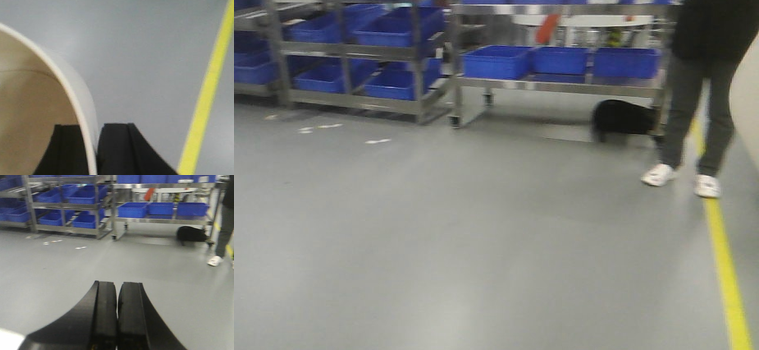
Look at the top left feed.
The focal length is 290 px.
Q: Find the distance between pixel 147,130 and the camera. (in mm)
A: 1210mm
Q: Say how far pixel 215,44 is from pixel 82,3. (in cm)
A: 74cm
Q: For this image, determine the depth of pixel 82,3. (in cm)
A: 161cm
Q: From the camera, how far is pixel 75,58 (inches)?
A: 54in
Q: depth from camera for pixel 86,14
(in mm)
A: 1564mm
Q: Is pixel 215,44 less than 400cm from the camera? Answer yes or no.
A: yes
